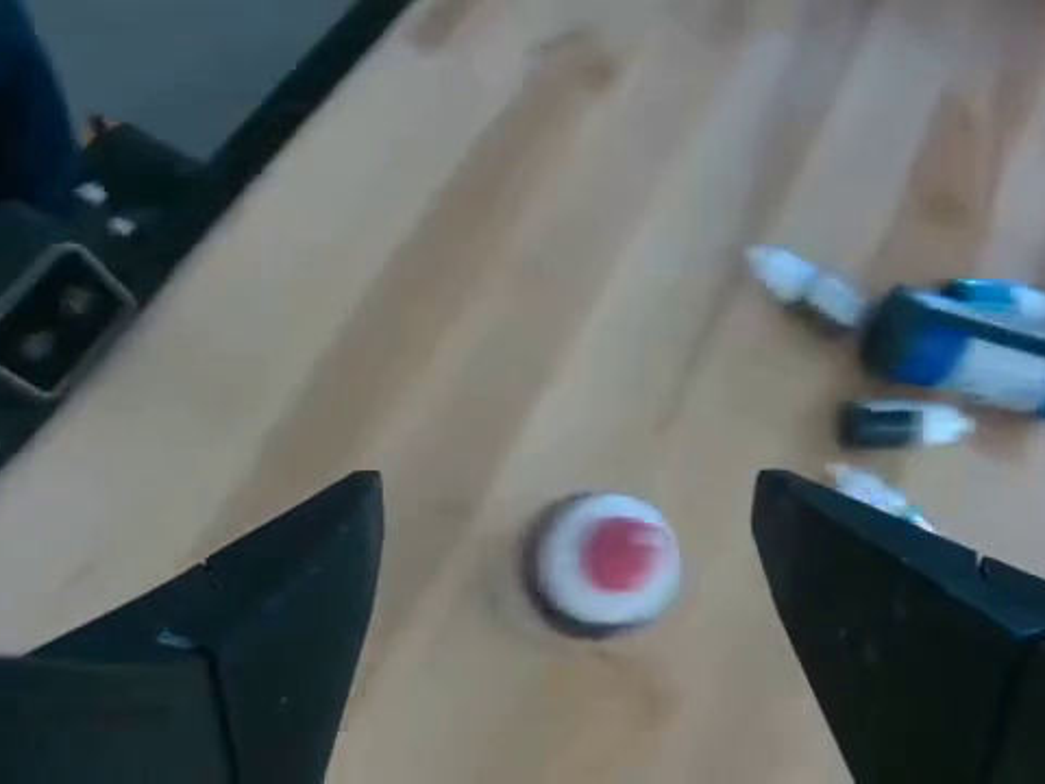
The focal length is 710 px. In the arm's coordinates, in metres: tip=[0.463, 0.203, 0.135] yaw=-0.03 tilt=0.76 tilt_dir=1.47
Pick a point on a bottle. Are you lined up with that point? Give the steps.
Bottle: at (937, 347)
Going straight down, the gripper lands at: (524, 608)
Offset right in the picture ≈ 0.147 m
Offset up in the picture ≈ 0.088 m
Picture right, in the arm's axes = (cos(yaw), sin(yaw)) = (cos(-0.03), sin(-0.03)) = (1.000, -0.030)
Picture up, in the arm's axes = (-sin(yaw), cos(yaw)) = (0.030, 1.000)
Move = offset right × picture right + offset up × picture up = 0.147 × (1.000, -0.030) + 0.088 × (0.030, 1.000) = (0.150, 0.084) m
New position = tip + move = (0.463, 0.203) + (0.150, 0.084) = (0.613, 0.287) m
Length of the move = √(0.150² + 0.084²) = 0.172 m
Lined up (within 0.02 m)? 0.172 ≥ 0.02, so no
